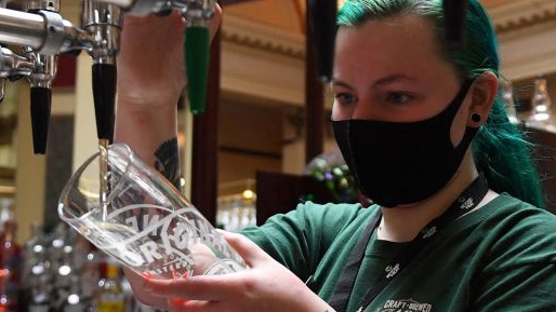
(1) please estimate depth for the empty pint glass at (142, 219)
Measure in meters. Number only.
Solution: 0.870
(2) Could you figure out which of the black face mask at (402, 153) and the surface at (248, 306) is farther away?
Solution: black face mask at (402, 153)
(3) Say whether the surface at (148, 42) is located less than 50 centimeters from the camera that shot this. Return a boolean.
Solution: False
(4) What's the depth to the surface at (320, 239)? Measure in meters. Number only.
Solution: 1.380
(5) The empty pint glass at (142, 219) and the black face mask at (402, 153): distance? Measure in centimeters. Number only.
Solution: 34.9
